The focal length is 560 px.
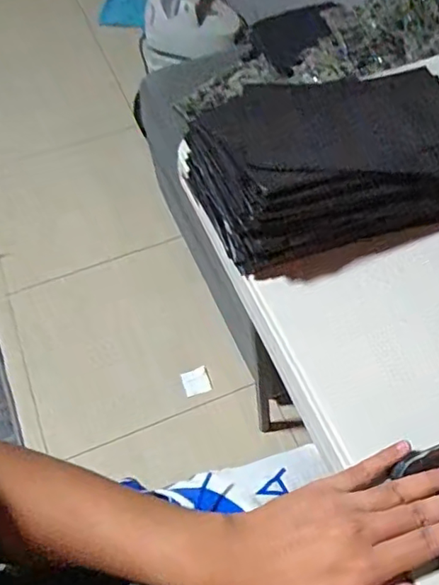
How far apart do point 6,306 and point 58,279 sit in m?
0.156

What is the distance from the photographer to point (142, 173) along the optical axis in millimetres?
1974

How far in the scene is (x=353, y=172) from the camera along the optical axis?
490mm

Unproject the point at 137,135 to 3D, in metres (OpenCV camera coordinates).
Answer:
(-0.247, -0.481, 1.855)

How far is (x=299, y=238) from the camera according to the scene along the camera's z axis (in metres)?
0.496

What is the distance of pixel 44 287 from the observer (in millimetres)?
1617

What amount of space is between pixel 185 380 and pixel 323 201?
918 mm

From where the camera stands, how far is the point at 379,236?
0.546m

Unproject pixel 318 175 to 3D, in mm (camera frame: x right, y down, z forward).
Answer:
(85, -98, 483)

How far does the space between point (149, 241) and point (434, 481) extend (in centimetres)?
130.6

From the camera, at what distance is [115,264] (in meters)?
1.625

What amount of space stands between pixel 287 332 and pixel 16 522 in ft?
0.909

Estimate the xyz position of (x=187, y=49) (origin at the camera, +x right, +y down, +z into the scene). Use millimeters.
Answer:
(-77, -658, 1636)

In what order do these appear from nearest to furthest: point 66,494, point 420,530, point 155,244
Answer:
point 420,530
point 66,494
point 155,244

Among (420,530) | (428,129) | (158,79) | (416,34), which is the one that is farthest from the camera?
(158,79)

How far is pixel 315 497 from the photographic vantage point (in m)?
0.381

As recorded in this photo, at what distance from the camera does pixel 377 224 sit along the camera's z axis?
0.522m

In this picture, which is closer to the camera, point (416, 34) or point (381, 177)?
point (381, 177)

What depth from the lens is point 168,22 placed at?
5.306ft

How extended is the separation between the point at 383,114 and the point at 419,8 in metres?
0.580

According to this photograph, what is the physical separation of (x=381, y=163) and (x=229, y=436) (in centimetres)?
93.2

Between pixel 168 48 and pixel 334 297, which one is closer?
pixel 334 297

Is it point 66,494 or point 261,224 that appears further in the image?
point 261,224
